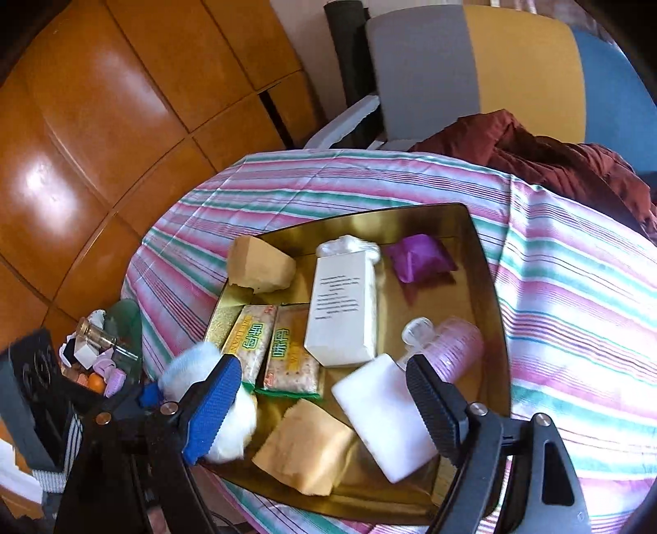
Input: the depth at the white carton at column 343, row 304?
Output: 20.9 centimeters
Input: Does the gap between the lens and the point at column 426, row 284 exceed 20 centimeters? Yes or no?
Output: Yes
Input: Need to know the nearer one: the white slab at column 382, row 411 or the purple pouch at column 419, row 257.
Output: The white slab
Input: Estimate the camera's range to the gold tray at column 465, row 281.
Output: 23.0 centimeters
